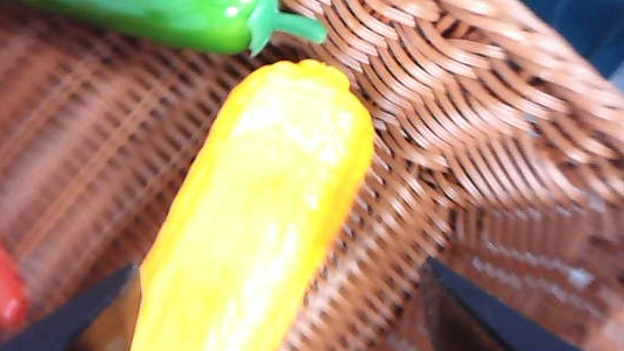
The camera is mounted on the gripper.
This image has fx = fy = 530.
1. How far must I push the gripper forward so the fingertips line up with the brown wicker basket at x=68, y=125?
0.068 m
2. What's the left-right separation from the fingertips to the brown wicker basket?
Left 0.075 m
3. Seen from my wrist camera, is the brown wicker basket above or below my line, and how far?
Up 0.015 m
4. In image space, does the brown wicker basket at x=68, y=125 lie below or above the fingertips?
Above
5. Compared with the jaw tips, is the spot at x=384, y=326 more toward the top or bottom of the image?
Bottom
